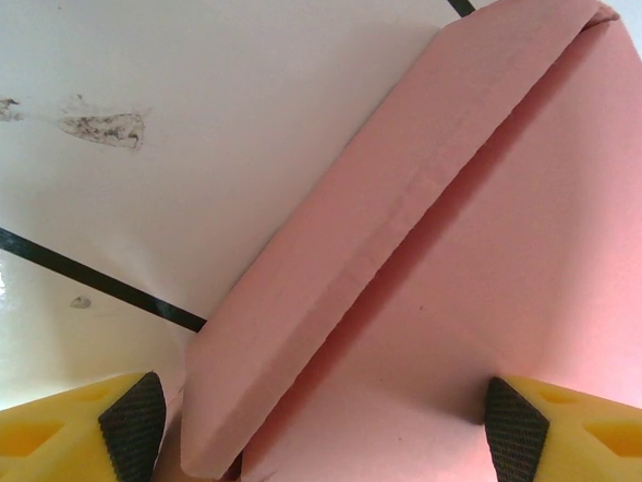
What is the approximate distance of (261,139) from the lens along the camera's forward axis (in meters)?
0.10

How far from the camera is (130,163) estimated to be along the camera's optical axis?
88 millimetres

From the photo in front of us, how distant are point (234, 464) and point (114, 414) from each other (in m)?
0.02

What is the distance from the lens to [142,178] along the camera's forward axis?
0.295 ft

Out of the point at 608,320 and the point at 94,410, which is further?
the point at 608,320

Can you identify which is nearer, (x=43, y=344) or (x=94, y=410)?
(x=94, y=410)

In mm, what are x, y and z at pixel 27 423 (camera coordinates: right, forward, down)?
(-48, 70, 30)

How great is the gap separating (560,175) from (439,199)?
0.03 metres

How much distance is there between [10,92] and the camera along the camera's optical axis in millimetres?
77

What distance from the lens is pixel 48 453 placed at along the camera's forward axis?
60 millimetres

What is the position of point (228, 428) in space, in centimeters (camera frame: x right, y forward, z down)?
(-1.5, 6.9, 3.0)

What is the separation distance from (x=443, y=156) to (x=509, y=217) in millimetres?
19

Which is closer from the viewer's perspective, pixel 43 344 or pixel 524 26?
pixel 524 26

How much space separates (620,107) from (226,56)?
7.6 centimetres

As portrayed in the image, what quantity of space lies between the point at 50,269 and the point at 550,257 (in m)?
0.10

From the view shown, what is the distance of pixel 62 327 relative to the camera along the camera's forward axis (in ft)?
0.31

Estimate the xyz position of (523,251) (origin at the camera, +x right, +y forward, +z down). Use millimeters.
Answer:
(38, 81, 2)

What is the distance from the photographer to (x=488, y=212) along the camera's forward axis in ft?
0.25

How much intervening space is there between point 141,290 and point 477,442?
8.2cm

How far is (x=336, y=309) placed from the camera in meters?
0.07

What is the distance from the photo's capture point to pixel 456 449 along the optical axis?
9.2 cm
